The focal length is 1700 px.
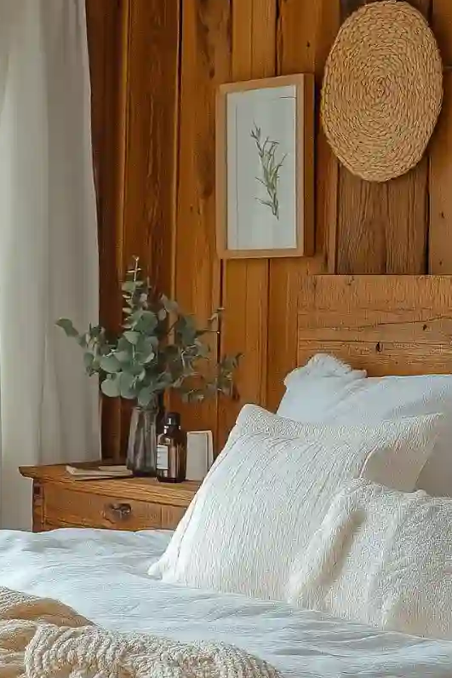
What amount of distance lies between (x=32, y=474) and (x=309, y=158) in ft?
3.80

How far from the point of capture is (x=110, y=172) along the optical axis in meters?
5.23

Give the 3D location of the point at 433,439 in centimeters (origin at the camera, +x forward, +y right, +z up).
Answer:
(342, 41, -20)

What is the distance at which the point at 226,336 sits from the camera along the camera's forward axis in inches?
189

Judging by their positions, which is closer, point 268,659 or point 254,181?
point 268,659

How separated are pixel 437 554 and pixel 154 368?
6.20 ft

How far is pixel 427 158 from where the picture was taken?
415cm

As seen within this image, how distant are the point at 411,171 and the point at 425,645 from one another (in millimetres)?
1711

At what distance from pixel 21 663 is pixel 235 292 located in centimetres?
241

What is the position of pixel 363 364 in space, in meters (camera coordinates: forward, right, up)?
(4.17, 0.33, -0.06)

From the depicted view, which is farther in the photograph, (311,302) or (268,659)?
(311,302)

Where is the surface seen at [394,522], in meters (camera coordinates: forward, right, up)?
(3.00, 0.30, -0.32)

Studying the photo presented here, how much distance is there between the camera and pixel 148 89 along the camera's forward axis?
508cm

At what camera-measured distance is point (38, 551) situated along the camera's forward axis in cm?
359

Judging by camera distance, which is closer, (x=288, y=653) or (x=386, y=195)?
(x=288, y=653)

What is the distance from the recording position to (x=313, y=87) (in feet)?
14.6

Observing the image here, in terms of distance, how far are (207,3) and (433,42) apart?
0.97 meters

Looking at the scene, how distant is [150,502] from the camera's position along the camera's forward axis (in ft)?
14.3

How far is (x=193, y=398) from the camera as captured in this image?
4.66m

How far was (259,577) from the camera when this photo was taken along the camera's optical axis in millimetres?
3159

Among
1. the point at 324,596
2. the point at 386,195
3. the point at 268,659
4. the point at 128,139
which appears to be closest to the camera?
the point at 268,659

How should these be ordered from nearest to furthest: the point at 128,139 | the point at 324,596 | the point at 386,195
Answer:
the point at 324,596
the point at 386,195
the point at 128,139

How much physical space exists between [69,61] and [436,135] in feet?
4.55
